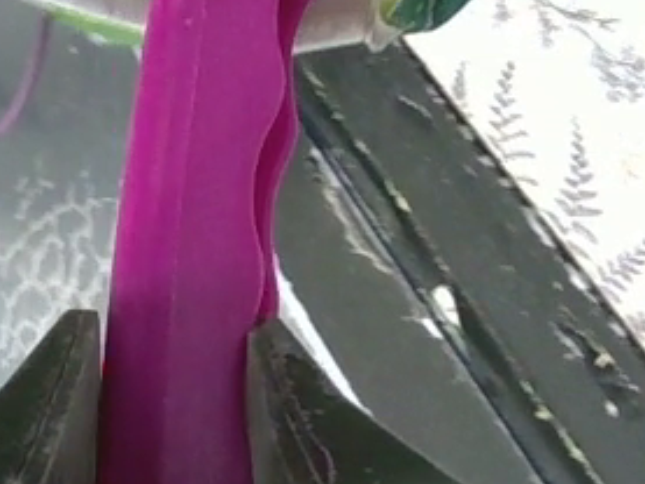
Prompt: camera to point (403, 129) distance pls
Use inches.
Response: Around 15.5 inches

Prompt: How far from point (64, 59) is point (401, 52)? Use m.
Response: Around 0.252 meters

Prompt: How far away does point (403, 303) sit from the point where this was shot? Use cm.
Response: Around 40.5 centimeters

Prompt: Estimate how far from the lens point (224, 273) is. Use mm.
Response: Around 136 millimeters

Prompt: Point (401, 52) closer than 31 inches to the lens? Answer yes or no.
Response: Yes

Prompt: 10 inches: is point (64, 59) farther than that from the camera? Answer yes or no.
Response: Yes

